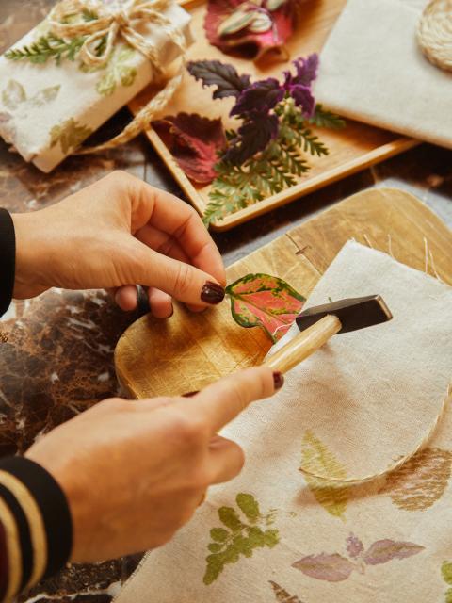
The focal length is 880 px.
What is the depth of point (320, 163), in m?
0.93
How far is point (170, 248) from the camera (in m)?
0.86
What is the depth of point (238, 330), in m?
0.83
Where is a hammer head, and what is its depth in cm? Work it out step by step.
Pixel: (348, 313)
Endpoints: (297, 317), (389, 310)
Size in the image = sqrt((389 - 297)^2 + (317 - 310)^2) = 92 px
Actual size: about 7.8 cm
Depth = focal length * actual size / size in the image = 880 * 7.8 / 92 = 74.6 cm
